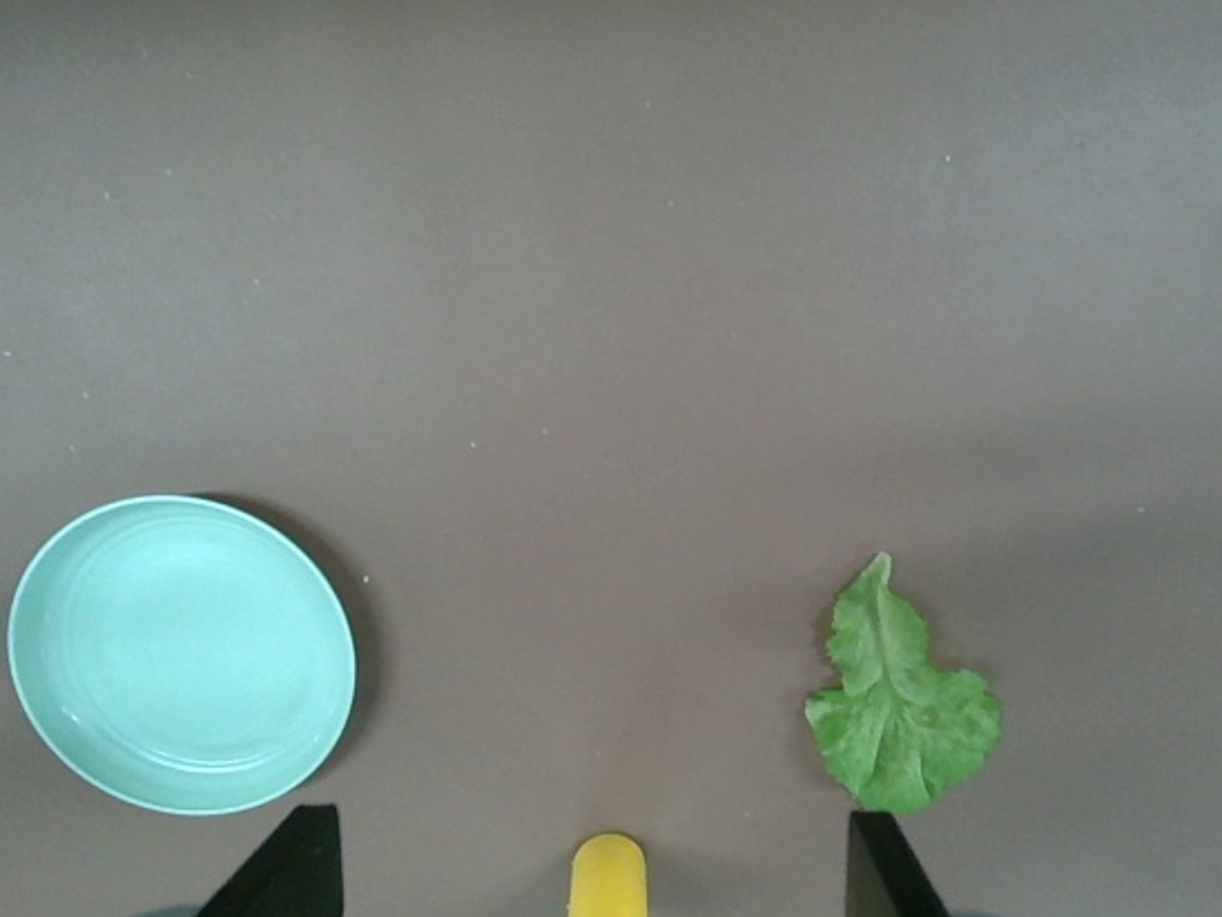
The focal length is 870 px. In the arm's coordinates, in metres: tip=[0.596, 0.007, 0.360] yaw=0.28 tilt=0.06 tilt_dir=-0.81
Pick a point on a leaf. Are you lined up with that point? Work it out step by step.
Leaf: at (904, 730)
Going straight down, the gripper lands at: (618, 515)
Gap right in the image ≈ 0.179 m
Gap up in the image ≈ -0.141 m
Image right, in the arm's axes = (cos(yaw), sin(yaw)) = (cos(0.28), sin(0.28)) = (0.961, 0.276)
Image up, in the arm's axes = (-sin(yaw), cos(yaw)) = (-0.276, 0.961)
Move = gap right × image right + gap up × image up = 0.179 × (0.961, 0.276) + (-0.141) × (-0.276, 0.961) = (0.211, -0.086) m
Goal = tip + move = (0.596, 0.007) + (0.211, -0.086) = (0.807, -0.079) m
Distance to move = √(0.211² + (-0.086)²) = 0.228 m
Lined up (within 0.02 m)? 0.228 ≥ 0.02, so no
